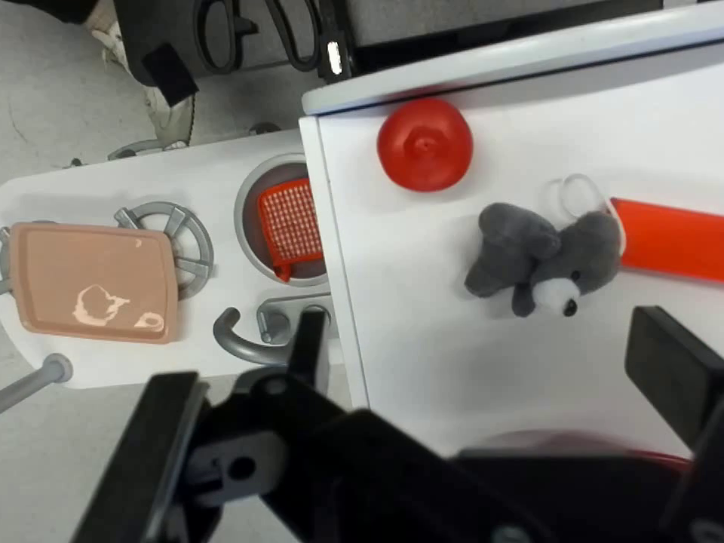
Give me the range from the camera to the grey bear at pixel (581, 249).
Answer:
about 8.9 inches
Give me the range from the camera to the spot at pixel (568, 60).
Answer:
about 8.5 inches
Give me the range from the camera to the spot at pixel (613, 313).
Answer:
about 10.4 inches
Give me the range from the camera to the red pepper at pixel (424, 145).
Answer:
about 8.7 inches
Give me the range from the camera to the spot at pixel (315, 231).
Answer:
about 27.5 inches
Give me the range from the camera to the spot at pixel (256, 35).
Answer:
about 15.3 inches
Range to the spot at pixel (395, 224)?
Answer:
about 10.9 inches
